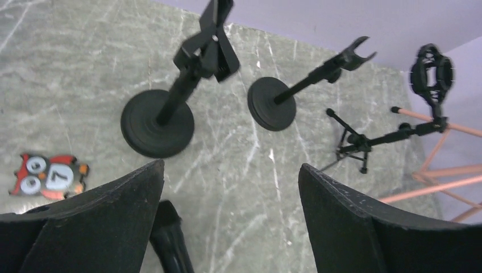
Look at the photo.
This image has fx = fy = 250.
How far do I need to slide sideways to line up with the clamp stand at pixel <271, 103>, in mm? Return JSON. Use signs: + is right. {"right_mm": 66}
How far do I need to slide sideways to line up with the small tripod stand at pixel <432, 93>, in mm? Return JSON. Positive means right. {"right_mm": 305}
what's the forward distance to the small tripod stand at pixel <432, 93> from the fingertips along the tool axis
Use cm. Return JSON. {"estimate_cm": 21.6}
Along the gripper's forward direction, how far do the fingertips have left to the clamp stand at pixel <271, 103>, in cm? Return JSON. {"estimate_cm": 27.9}
